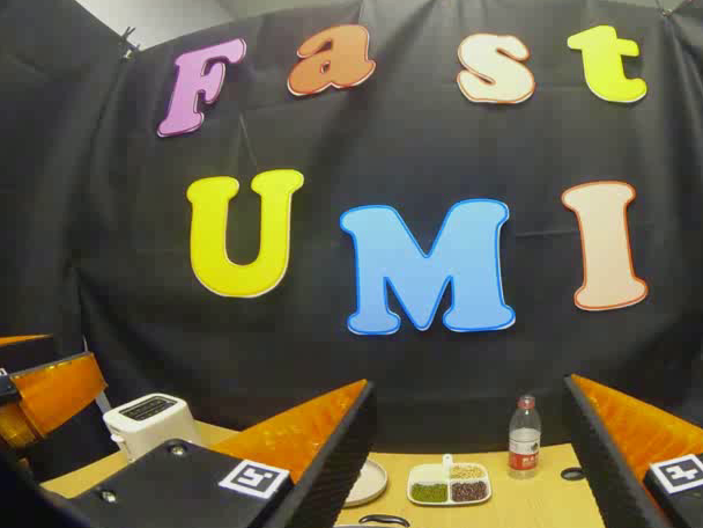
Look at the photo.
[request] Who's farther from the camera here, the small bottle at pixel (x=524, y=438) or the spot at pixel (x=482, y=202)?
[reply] The spot at pixel (x=482, y=202).
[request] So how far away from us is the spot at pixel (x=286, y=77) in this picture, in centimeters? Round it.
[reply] 82 centimeters.
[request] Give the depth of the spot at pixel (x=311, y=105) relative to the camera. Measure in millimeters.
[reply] 794 millimeters.
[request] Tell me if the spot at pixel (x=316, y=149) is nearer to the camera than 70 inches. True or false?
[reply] True.
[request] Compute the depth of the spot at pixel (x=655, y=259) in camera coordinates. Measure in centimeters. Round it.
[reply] 57 centimeters.
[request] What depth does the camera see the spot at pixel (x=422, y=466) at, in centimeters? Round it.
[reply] 68 centimeters.
